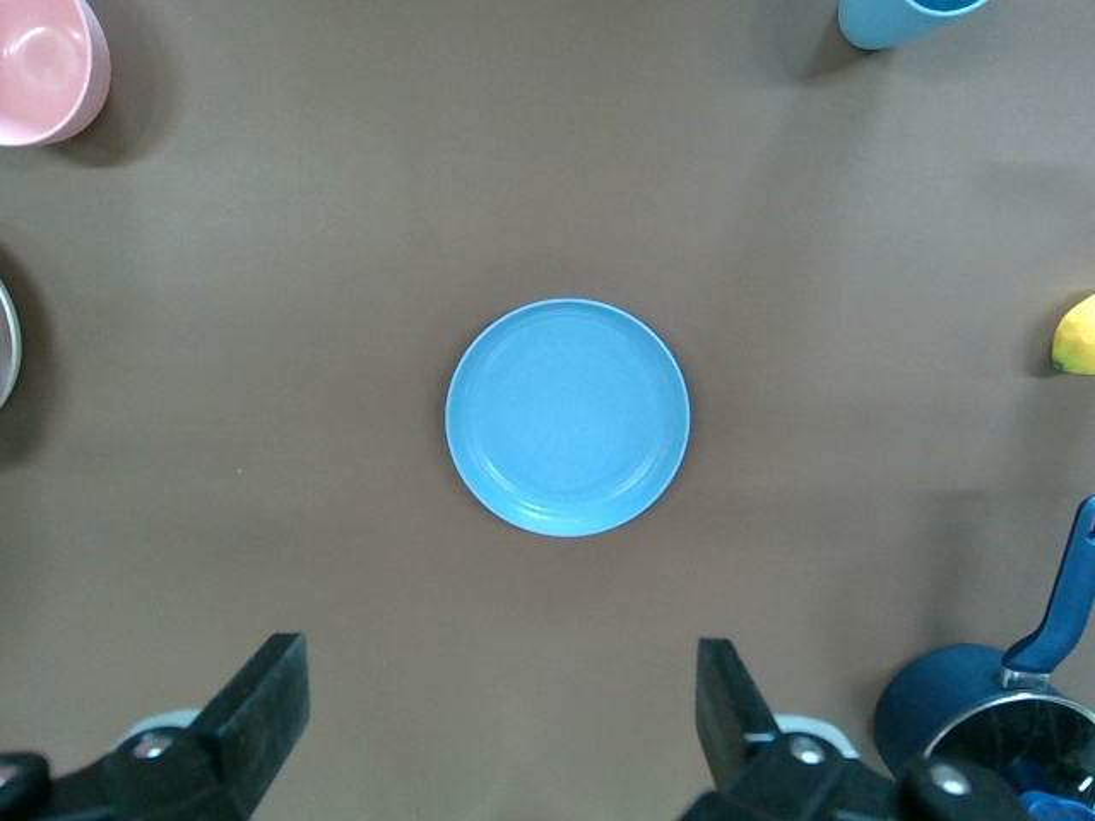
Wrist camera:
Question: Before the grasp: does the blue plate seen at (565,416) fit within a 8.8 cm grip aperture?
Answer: Nope.

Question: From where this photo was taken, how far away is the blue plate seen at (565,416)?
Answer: 55.3 cm.

